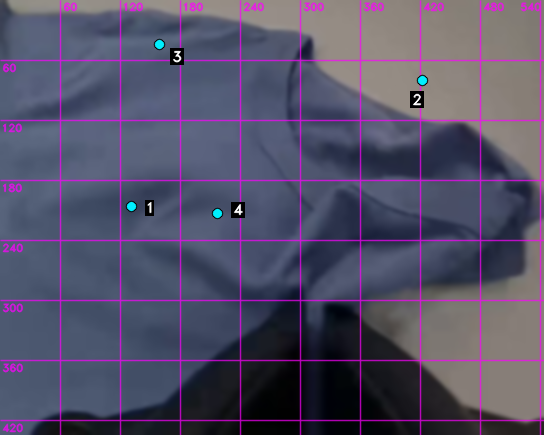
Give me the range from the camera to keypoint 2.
18.3 cm

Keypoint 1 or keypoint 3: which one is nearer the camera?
keypoint 1

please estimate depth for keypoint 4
15.2 cm

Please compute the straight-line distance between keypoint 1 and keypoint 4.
4.6 cm

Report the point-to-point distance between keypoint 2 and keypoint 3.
17.2 cm

